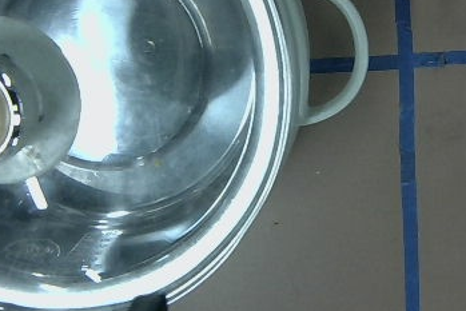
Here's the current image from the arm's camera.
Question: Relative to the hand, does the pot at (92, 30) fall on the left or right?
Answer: left

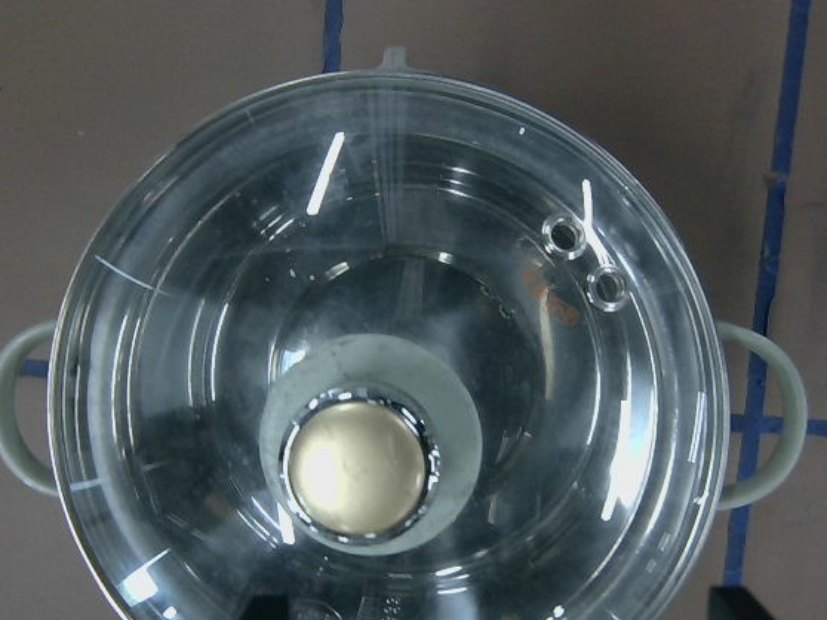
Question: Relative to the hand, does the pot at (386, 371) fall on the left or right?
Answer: left

